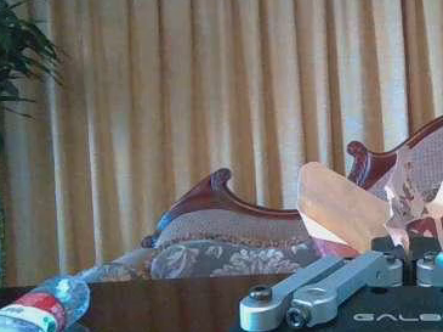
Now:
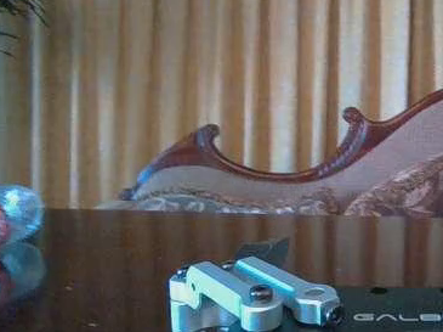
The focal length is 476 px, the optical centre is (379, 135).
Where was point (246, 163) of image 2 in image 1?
[260, 202]
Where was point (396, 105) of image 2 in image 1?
[398, 134]
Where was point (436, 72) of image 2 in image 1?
[434, 97]
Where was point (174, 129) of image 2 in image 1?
[188, 175]
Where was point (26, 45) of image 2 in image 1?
[44, 107]
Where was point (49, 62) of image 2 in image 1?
[65, 118]
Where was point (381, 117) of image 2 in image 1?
[384, 148]
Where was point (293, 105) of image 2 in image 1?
[299, 139]
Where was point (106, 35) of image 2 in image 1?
[117, 88]
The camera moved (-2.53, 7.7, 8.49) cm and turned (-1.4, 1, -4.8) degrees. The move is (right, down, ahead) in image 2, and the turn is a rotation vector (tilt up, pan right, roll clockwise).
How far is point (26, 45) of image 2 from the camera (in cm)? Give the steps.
Same point in image 1: (44, 107)
Lens distortion: too large to triangulate
Depth by eye: about 233.9 cm
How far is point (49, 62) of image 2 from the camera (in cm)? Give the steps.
Same point in image 1: (65, 118)
Lens distortion: too large to triangulate
Depth by eye: about 234.8 cm
